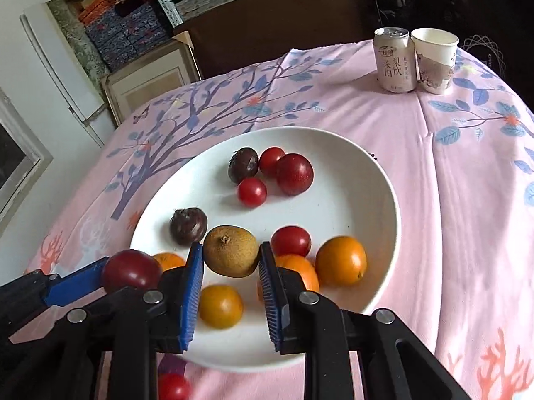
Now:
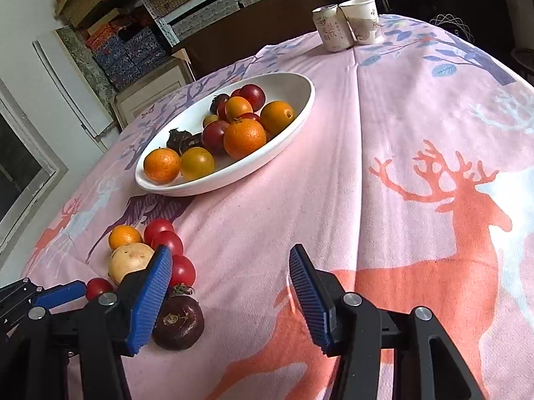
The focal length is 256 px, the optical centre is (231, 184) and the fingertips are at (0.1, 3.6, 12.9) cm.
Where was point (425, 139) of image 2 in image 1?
[500, 327]
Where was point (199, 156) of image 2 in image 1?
[222, 300]
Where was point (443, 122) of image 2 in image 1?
[520, 296]
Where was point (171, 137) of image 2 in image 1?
[176, 223]
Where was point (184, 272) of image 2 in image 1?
out of view
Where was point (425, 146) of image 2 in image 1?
[496, 340]
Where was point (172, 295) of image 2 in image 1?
out of view
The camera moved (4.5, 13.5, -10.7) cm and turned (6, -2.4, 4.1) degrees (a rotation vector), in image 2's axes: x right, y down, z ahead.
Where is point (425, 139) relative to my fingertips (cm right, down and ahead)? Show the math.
Same point in image 1: (500, 327)
Lens distortion: too large to triangulate
Estimated depth ≈ 16.7 cm
Right of the camera ≈ 16.2 cm
Down from the camera ≈ -3.8 cm
From the fingertips = (right, down, depth) − fingertips = (16.2, -3.8, 16.7) − (0.1, 3.6, 12.9) = (16.1, -7.4, 3.8) cm
Is that point where the fingertips would close? no
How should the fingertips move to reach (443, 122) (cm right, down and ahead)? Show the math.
Same point in image 1: (520, 296)
Lens distortion: too large to triangulate
Estimated depth ≈ 16.4 cm
Right of the camera ≈ 18.8 cm
Down from the camera ≈ -5.5 cm
From the fingertips = (right, down, depth) − fingertips = (18.8, -5.5, 16.4) − (0.1, 3.6, 12.9) = (18.7, -9.1, 3.5) cm
Is that point where the fingertips would close? no
